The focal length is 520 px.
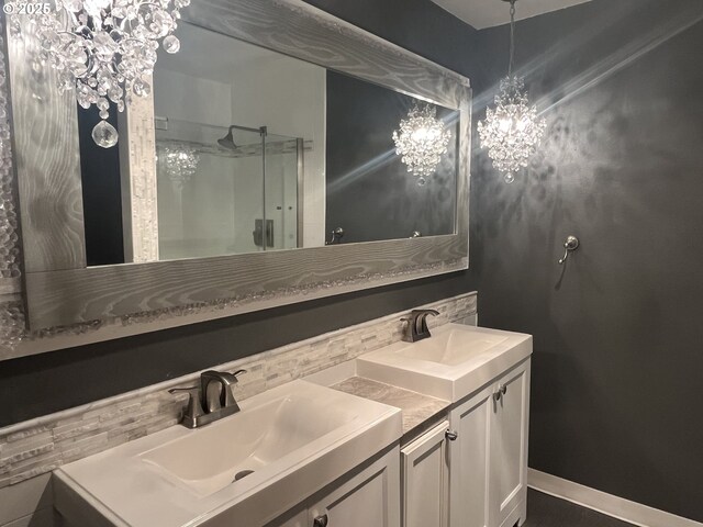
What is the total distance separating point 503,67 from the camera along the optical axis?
270cm

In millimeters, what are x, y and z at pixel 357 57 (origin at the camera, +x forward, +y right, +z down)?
(1944, 23, -776)

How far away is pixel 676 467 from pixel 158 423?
2248 millimetres

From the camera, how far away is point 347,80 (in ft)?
6.34

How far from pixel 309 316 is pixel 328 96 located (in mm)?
797

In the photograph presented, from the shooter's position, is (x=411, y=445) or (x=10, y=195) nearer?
(x=10, y=195)

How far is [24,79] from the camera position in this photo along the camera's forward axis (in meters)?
1.07

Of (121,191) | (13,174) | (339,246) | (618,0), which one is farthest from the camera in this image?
(618,0)

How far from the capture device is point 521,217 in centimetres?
269

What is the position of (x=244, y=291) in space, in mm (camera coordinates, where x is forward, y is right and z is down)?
(1567, -325, 85)

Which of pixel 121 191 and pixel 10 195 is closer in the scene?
pixel 10 195

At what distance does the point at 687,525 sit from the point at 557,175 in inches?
66.6

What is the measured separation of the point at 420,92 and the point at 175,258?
143 centimetres

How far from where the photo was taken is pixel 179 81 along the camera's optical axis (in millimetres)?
1374

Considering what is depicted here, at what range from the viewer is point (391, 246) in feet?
7.22

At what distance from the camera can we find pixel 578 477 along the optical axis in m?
2.59

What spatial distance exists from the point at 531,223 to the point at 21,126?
2261mm

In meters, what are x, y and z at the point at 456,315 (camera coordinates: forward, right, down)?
(2.72, 0.55, 0.27)

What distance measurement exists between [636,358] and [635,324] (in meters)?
0.16

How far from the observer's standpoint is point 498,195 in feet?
9.07

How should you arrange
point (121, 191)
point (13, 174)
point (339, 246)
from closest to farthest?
point (13, 174) < point (121, 191) < point (339, 246)

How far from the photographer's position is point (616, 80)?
235cm

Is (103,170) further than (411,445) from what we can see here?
No
